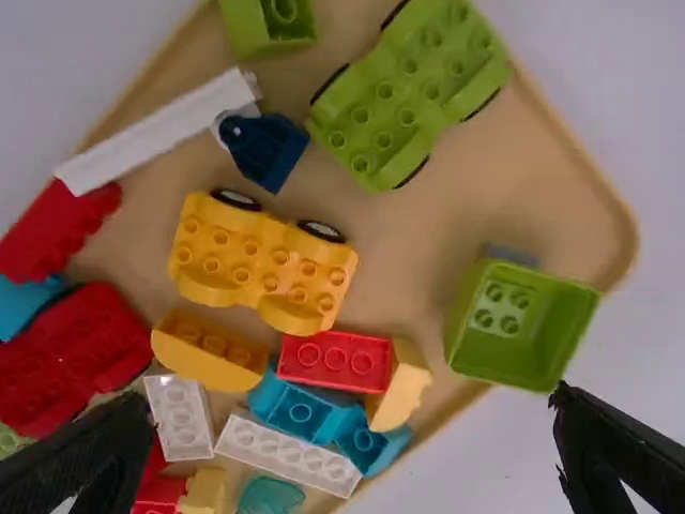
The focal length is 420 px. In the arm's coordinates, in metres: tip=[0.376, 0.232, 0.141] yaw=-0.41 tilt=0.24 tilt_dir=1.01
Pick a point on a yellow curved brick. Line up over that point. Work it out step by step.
Yellow curved brick: pixel (211, 349)
Where the gripper would land: (343, 270)
Offset right in the picture ≈ -0.075 m
Offset up in the picture ≈ -0.045 m
Picture right, in the arm's axes = (cos(yaw), sin(yaw)) = (cos(-0.41), sin(-0.41)) = (0.917, -0.399)
Picture up, in the arm's axes = (-sin(yaw), cos(yaw)) = (0.399, 0.917)
Move = offset right × picture right + offset up × picture up = -0.075 × (0.917, -0.399) + (-0.045) × (0.399, 0.917) = (-0.087, -0.011) m
New position = tip + move = (0.376, 0.232) + (-0.087, -0.011) = (0.289, 0.221) m
Length of the move = √((-0.087)² + (-0.011)²) = 0.088 m
Lined up to begin with (within 0.02 m)? 0.088 ≥ 0.02, so no
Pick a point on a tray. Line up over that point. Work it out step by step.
Tray: pixel (573, 205)
Where the gripper would land: (343, 270)
Offset right in the picture ≈ 0.137 m
Offset up in the picture ≈ 0.032 m
Picture right, in the arm's axes = (cos(yaw), sin(yaw)) = (cos(-0.41), sin(-0.41)) = (0.917, -0.399)
Picture up, in the arm's axes = (-sin(yaw), cos(yaw)) = (0.399, 0.917)
Move = offset right × picture right + offset up × picture up = 0.137 × (0.917, -0.399) + 0.032 × (0.399, 0.917) = (0.138, -0.025) m
New position = tip + move = (0.376, 0.232) + (0.138, -0.025) = (0.514, 0.207) m
Length of the move = √(0.138² + (-0.025)²) = 0.140 m
Lined up to begin with (within 0.02 m)? 0.140 ≥ 0.02, so no
